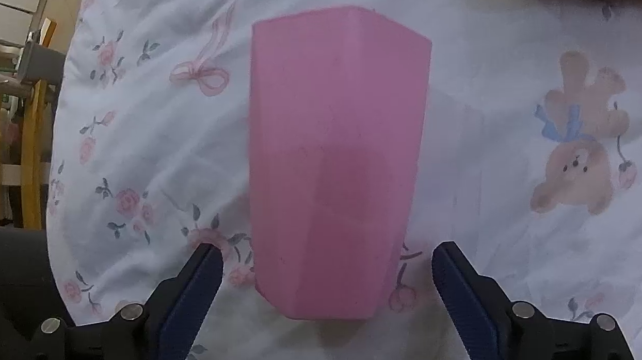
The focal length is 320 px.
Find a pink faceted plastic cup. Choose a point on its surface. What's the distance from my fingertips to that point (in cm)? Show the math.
Where the fingertips would meet: at (329, 249), depth ≈ 12.9 cm
Pink faceted plastic cup: at (334, 159), depth ≈ 8.7 cm
Forward = object depth - fingertip depth = 8.7 - 12.9 = -4.2 cm
Right of the fingertips ≈ 0.1 cm
Down from the fingertips ≈ -3.7 cm
Distance = √(forward² + right² + down²) = √((-4.2)² + 0.1² + (-3.7)²) = 5.6 cm
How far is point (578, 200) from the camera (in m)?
0.104
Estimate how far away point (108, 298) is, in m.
0.174
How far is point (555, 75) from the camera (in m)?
0.112
